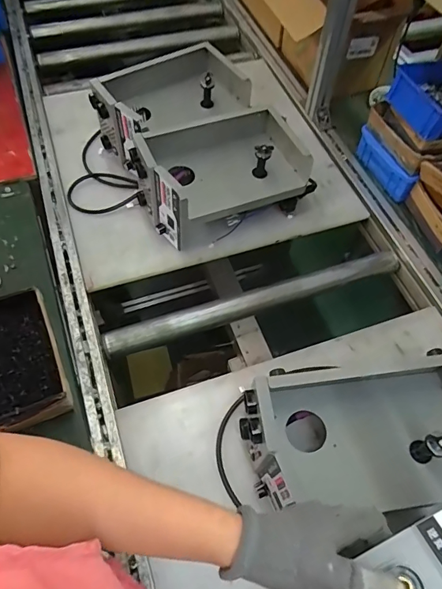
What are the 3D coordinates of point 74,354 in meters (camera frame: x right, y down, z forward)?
(-0.241, 0.099, 0.707)

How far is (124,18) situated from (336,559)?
1.451 m

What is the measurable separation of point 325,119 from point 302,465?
0.803 meters

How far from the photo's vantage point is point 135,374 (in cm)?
145.6

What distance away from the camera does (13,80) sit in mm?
1043

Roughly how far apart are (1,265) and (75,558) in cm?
63.5

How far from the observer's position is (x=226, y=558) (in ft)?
1.050

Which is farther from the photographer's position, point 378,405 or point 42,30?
point 42,30

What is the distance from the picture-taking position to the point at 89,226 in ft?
2.730

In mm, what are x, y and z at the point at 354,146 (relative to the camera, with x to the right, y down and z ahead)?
(312, -347, 1003)

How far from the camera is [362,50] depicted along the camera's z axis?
995 mm

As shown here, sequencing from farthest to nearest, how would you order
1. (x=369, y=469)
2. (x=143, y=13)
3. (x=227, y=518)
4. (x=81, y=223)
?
(x=143, y=13), (x=81, y=223), (x=369, y=469), (x=227, y=518)

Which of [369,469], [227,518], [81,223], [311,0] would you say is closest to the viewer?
[227,518]

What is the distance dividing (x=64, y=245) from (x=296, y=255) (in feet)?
2.943

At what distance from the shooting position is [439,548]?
334 mm

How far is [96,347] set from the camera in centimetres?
70.8

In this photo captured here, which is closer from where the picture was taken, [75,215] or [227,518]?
[227,518]

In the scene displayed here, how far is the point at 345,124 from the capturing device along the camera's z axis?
1.050 meters

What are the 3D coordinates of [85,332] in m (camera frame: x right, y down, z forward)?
(-0.226, 0.064, 0.716)

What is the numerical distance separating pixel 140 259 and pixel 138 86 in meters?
0.385

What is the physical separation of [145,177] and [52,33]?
0.788 meters

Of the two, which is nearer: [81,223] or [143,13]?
[81,223]

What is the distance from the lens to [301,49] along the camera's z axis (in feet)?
3.868
